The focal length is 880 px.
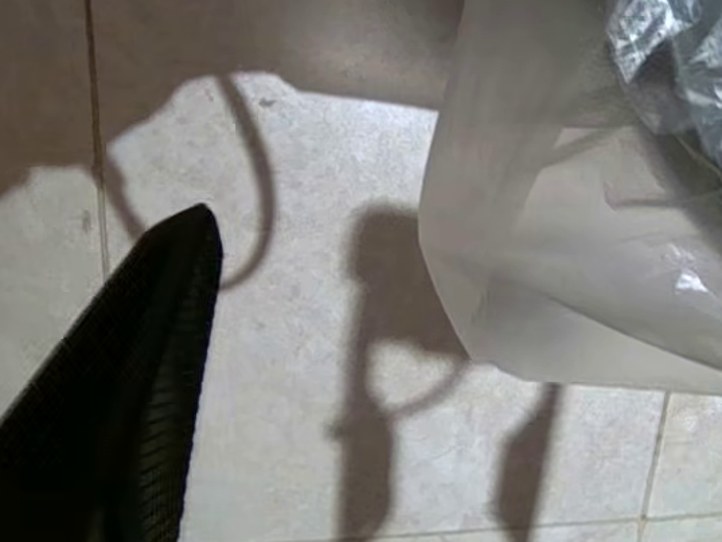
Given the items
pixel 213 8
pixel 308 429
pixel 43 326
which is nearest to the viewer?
pixel 213 8

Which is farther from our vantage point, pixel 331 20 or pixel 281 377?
pixel 281 377

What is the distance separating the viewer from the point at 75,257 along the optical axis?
422mm

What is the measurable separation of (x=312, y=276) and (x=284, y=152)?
0.212 ft

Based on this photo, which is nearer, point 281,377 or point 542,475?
point 281,377

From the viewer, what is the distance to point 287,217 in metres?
0.43

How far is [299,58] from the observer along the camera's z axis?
1.322ft

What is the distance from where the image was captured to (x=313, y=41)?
1.314ft

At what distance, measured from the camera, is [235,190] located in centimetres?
42.0

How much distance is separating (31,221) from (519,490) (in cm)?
30.4

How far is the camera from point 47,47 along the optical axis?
1.266 ft

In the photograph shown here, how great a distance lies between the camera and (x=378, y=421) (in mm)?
478

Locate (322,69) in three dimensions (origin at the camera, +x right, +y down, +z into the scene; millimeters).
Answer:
(-18, -93, 406)

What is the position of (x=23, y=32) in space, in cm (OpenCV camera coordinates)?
(-14.4, -10.2, 38.2)

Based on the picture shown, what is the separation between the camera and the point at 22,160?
40.2cm

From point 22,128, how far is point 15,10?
0.05 m

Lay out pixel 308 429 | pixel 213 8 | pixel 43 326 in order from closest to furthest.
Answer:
pixel 213 8 < pixel 43 326 < pixel 308 429

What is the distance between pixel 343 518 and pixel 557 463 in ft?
0.42

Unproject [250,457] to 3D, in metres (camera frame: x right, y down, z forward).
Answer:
(-0.059, 0.101, 0.475)

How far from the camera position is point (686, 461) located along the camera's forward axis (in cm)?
51.9

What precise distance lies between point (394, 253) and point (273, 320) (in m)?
0.07

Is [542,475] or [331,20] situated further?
[542,475]

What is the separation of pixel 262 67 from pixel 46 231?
126mm
